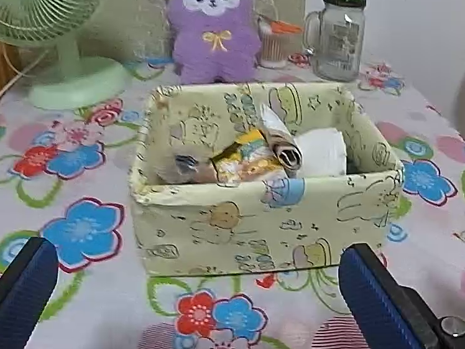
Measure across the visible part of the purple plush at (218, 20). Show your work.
Actual size ≈ 13.0 cm
Edge pixels: (172, 26), (252, 16)
Apparent size = √((252 − 172)² + (26 − 16)²) = 81 px
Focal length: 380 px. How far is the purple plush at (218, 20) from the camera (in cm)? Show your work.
Distance from the camera = focal length × actual size ÷ apparent size = 380 × 13.0 ÷ 81 = 61.0 cm
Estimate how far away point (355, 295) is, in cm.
10.1
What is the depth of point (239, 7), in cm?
58.6
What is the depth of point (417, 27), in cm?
70.4
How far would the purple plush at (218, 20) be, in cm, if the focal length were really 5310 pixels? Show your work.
Distance from the camera = focal length × actual size ÷ apparent size = 5310 × 13.0 ÷ 81 = 852.2 cm
